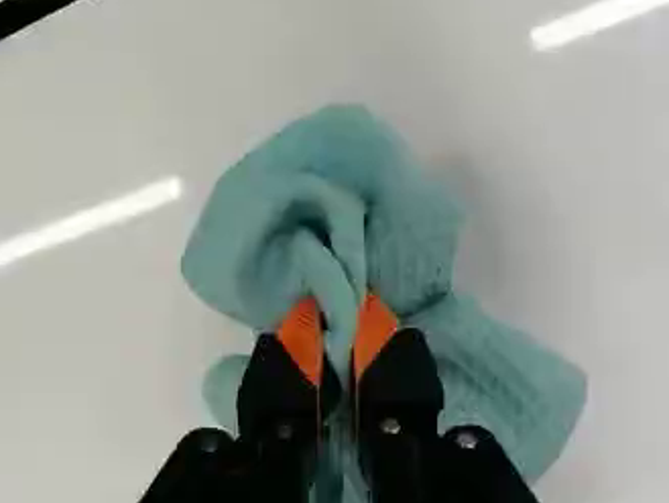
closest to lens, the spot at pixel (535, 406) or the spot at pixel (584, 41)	the spot at pixel (535, 406)
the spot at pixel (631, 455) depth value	28cm
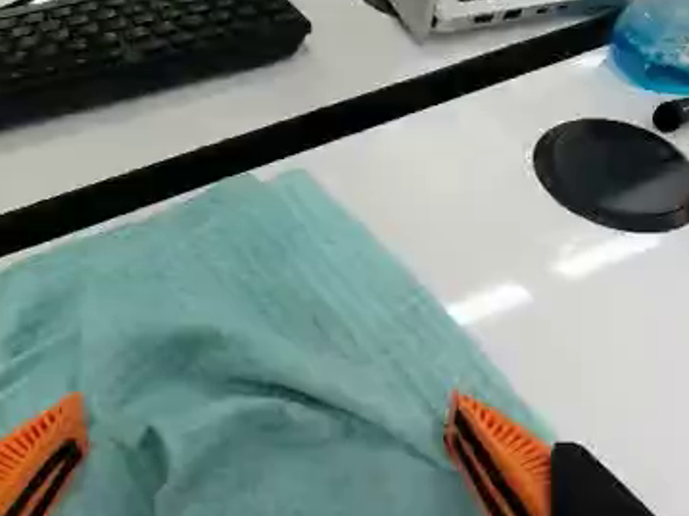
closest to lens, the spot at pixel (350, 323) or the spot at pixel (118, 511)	the spot at pixel (118, 511)
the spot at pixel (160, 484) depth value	15cm
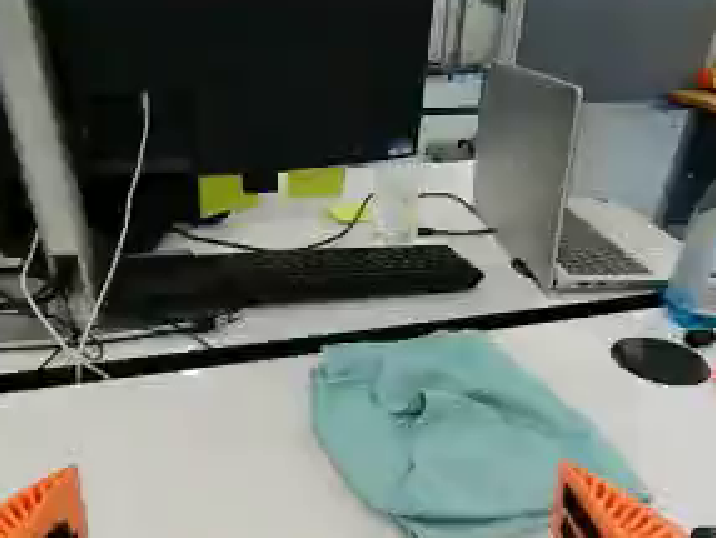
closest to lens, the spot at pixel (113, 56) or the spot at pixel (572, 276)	the spot at pixel (113, 56)
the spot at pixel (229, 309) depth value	66cm
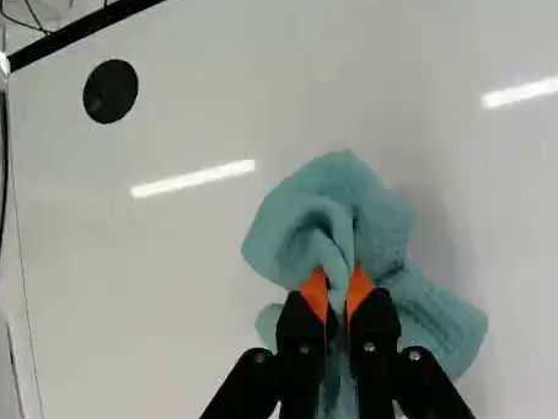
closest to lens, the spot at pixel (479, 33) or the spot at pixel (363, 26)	the spot at pixel (479, 33)
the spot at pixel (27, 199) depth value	48cm
